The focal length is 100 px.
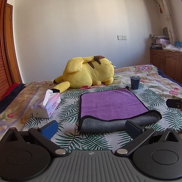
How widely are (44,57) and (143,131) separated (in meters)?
1.721

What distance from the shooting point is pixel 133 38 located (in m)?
1.497

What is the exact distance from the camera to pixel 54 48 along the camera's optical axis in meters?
1.466

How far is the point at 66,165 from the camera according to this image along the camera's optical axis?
0.148ft

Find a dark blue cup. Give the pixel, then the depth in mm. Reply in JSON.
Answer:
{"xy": [134, 82], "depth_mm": 539}

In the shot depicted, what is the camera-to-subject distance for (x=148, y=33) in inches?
57.46

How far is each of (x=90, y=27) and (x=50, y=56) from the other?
77.0cm

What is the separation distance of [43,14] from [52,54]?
0.733 meters

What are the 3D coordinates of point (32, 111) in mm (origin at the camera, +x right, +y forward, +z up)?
(-245, 383, -83)

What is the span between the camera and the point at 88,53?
5.109ft

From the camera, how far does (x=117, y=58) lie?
162.2 centimetres

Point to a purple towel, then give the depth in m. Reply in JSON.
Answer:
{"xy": [112, 104], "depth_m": 0.429}

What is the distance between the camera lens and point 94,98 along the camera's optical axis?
1.620 feet

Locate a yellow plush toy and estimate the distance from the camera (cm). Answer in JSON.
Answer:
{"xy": [88, 72], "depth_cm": 68.9}

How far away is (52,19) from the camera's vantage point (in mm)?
1267

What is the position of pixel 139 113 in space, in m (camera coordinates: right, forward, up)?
(0.181, 0.349, -0.082)

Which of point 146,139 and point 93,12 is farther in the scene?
point 93,12

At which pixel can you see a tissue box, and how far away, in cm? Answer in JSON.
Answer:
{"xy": [47, 105], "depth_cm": 38.1}

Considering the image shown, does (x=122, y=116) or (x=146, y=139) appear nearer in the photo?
(x=146, y=139)

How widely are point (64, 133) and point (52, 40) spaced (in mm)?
1529

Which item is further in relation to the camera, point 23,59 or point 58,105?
point 23,59
